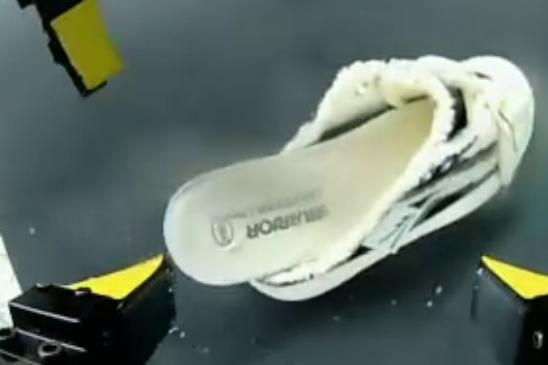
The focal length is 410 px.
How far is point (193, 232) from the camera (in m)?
0.205
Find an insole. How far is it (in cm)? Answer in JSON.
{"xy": [249, 220], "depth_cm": 22.3}
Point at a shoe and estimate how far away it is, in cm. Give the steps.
Position in the image: (387, 119)
Endpoints: (317, 110), (394, 252)
Size in pixels = sqrt((394 - 317)^2 + (252 - 110)^2) = 162 px
True size ≈ 10.1 cm
Depth = focal length * true size / size in pixels = 410 * 10.1 / 162 = 25.6 cm
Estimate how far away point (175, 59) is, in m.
0.360
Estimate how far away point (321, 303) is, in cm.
26.3
